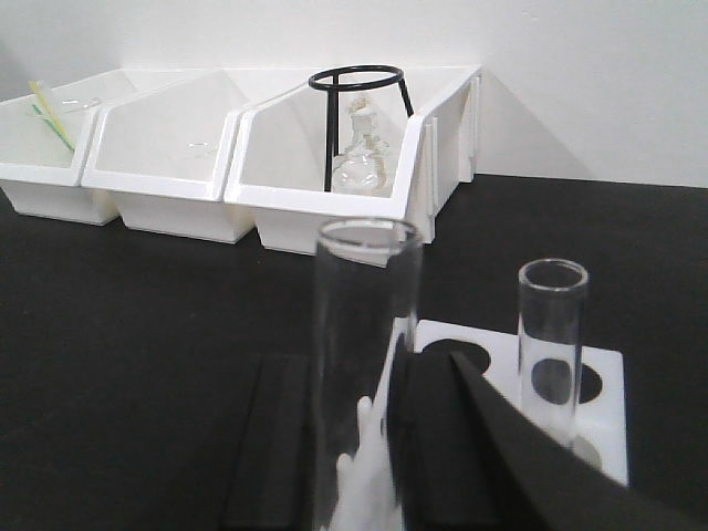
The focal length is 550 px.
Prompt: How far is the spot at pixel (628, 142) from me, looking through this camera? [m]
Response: 0.522 m

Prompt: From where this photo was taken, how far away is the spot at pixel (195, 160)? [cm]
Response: 61.5 cm

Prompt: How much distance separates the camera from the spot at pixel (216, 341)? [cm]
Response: 36.9 cm

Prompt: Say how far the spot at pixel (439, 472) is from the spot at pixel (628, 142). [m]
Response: 0.526 m

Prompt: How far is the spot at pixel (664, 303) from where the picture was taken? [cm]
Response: 36.6 cm

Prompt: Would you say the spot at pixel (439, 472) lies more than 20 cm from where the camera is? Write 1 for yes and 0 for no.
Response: 0

